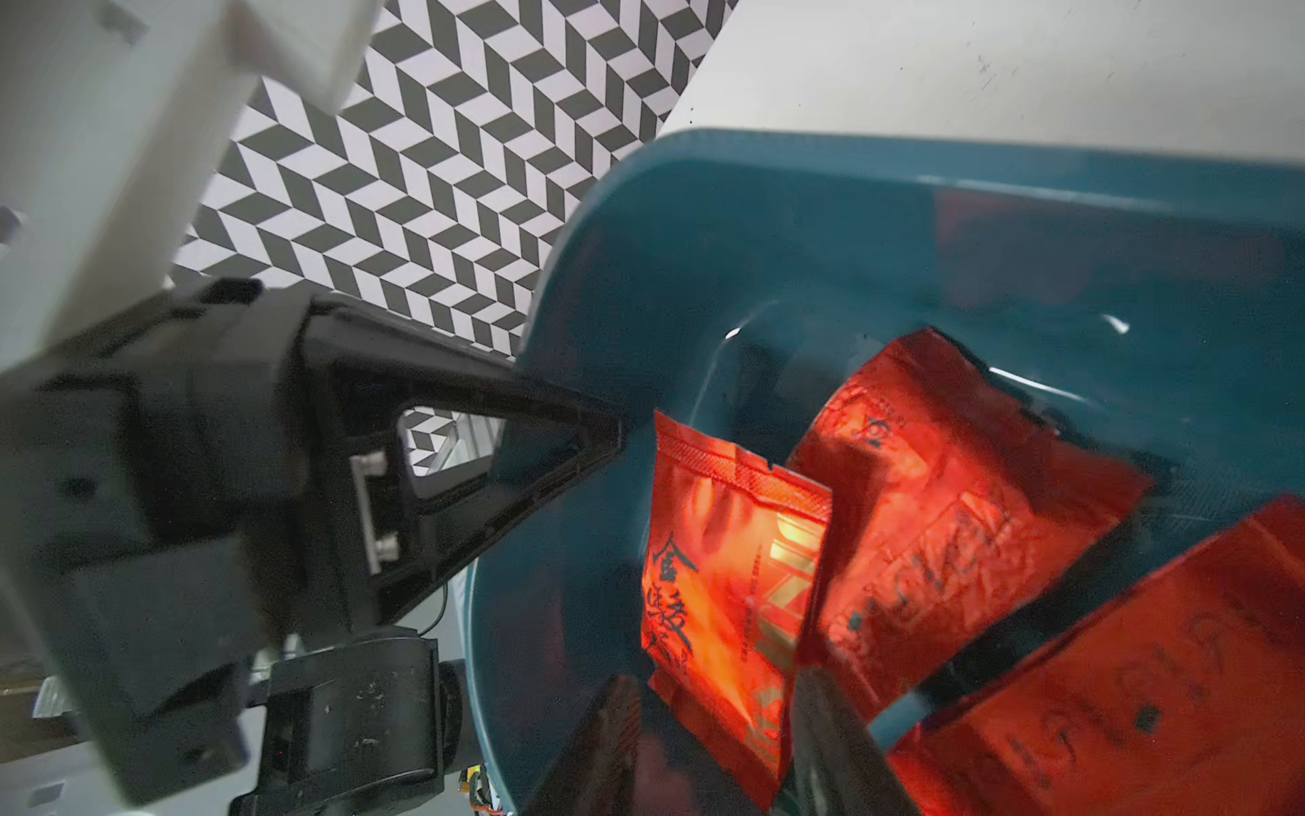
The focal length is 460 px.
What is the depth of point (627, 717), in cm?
8.1
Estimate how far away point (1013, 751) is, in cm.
9.7
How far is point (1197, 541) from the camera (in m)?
0.095
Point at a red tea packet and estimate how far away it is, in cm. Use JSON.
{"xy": [741, 517], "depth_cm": 11.8}
